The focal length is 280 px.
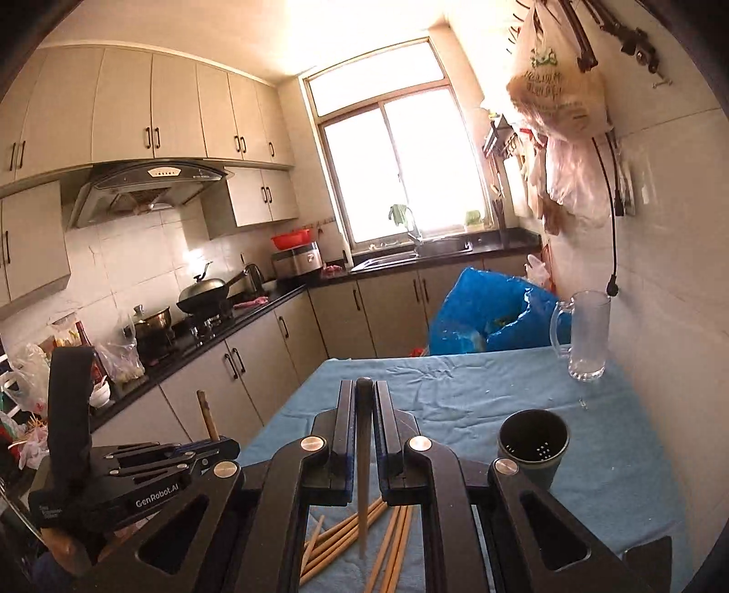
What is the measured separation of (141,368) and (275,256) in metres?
1.168

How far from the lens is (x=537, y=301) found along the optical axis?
2.073ft

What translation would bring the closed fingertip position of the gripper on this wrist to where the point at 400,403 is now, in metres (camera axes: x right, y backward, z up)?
(0.077, -0.374, -0.128)

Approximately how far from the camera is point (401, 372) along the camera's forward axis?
60.6cm

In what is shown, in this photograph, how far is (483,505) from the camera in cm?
6.3

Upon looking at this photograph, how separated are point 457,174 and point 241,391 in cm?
195.9

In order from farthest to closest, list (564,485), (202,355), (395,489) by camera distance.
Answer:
(202,355)
(564,485)
(395,489)

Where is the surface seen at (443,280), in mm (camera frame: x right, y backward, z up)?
(462, -1470, 196)

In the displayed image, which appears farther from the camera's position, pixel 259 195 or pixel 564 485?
pixel 259 195

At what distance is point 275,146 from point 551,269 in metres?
2.051

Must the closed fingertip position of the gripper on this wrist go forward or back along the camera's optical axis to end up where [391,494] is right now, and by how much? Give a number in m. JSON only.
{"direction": "back", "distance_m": 0.060}

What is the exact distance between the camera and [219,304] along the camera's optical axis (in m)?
1.359

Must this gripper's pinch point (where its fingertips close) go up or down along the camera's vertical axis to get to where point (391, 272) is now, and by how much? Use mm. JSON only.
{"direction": "up", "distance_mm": 285}

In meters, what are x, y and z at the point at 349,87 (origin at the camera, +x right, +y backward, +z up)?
(-0.080, -1.751, 1.897)

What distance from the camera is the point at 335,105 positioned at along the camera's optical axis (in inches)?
73.07

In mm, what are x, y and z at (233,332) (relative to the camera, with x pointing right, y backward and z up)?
(-579, -1198, -76)

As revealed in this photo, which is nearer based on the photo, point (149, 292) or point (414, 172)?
point (149, 292)

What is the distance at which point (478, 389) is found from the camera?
1.556ft

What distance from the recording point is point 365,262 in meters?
1.967

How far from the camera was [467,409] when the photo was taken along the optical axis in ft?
1.428

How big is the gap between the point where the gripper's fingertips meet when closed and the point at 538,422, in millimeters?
251

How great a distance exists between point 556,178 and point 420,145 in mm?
1582

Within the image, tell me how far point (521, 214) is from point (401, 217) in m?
0.789

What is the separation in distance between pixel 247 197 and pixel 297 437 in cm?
168.2

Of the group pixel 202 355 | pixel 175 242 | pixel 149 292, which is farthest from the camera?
pixel 175 242

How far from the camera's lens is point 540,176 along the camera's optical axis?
27.85 inches

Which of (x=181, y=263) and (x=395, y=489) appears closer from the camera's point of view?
(x=395, y=489)
